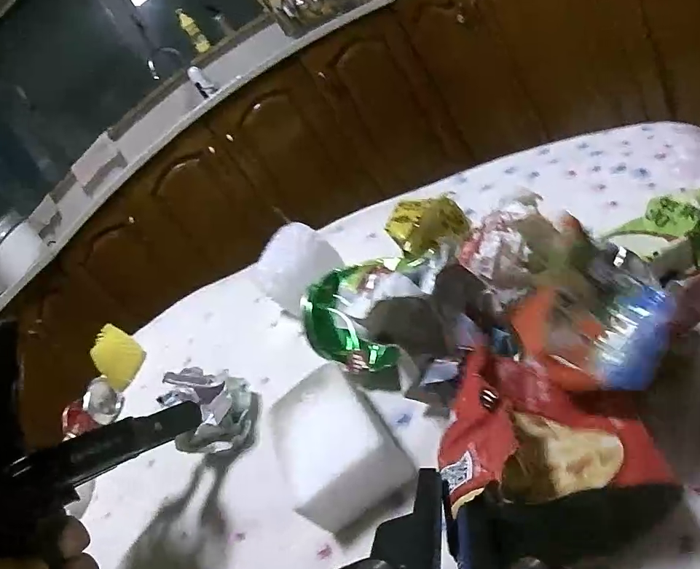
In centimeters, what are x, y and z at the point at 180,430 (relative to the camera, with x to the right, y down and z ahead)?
(-11.1, 8.6, 26.1)

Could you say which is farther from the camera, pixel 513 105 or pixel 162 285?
pixel 162 285

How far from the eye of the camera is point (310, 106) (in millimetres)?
1380

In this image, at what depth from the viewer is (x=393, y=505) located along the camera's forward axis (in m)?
0.17

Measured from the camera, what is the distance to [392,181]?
1528mm

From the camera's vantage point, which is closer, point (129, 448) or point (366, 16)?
point (129, 448)

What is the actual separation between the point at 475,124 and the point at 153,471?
1.36m

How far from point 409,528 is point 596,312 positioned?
0.09 metres

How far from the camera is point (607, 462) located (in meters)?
0.10

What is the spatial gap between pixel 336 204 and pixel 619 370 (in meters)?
1.44

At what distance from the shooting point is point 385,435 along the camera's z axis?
0.18 metres

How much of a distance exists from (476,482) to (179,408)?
0.22 m

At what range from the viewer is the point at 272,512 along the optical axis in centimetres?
21.6

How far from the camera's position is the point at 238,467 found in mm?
263

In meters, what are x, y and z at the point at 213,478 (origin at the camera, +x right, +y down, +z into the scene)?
(-0.096, 0.122, 0.269)

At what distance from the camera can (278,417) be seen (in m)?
0.22

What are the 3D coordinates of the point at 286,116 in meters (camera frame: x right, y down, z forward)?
(-0.220, -0.541, 1.377)

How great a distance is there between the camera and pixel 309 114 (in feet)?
4.55

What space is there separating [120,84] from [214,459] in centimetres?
201.4

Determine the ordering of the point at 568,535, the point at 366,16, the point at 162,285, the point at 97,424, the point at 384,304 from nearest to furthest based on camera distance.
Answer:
the point at 568,535 < the point at 384,304 < the point at 97,424 < the point at 366,16 < the point at 162,285

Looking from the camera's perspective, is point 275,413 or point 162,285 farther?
point 162,285

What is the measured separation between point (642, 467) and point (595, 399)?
0.03 meters

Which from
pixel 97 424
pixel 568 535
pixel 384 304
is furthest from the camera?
pixel 97 424
